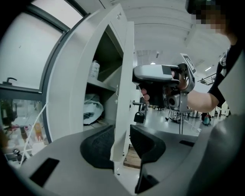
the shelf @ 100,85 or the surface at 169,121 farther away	surface at 169,121
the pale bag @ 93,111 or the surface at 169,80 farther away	pale bag @ 93,111
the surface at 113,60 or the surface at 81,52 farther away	surface at 113,60
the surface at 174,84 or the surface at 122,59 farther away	surface at 122,59
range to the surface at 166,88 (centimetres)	12.7
